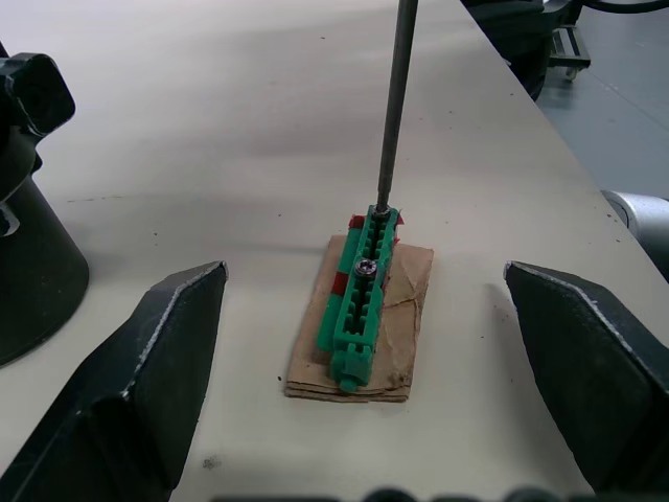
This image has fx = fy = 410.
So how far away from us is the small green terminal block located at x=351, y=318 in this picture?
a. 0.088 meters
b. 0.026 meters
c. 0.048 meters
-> a
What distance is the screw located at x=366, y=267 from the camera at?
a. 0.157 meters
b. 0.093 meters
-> b
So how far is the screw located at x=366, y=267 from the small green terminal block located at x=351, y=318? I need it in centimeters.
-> 1.3 centimeters
